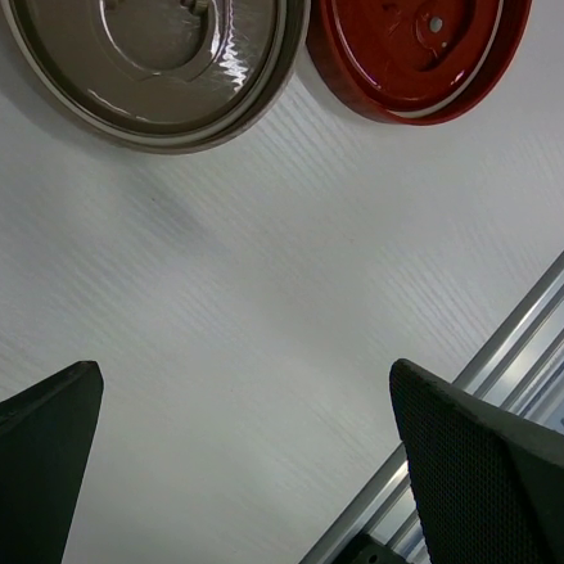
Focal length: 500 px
Operator: Would a person facing the camera see the grey-brown lid seen at (170,76) to the right of the red lid seen at (404,61)?
a. yes
b. no
Robot: a
Operator: If something is placed just left of the red lid seen at (404,61) in the picture, is it on the side of the red lid seen at (404,61) that faces the grey-brown lid seen at (170,76)?
a. no
b. yes
Robot: b
